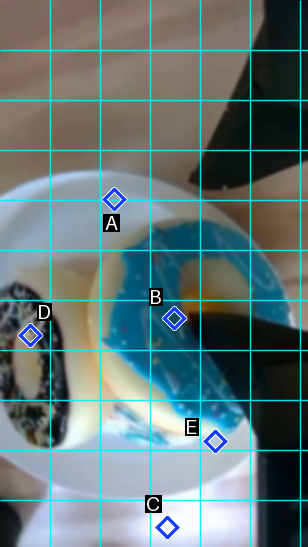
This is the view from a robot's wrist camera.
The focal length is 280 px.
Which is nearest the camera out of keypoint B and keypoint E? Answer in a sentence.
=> From the camera's viewpoint, the closer of keypoint B and keypoint E is keypoint B.
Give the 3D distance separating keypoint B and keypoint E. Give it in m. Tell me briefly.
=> Straight-line distance, keypoint B to keypoint E: 0.113 metres.
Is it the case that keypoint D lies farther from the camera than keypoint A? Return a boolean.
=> false
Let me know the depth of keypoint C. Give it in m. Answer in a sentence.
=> The camera sees keypoint C at a depth of 0.203 metres.
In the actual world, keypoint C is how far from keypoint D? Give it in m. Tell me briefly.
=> Straight-line distance, keypoint C to keypoint D: 0.201 metres.
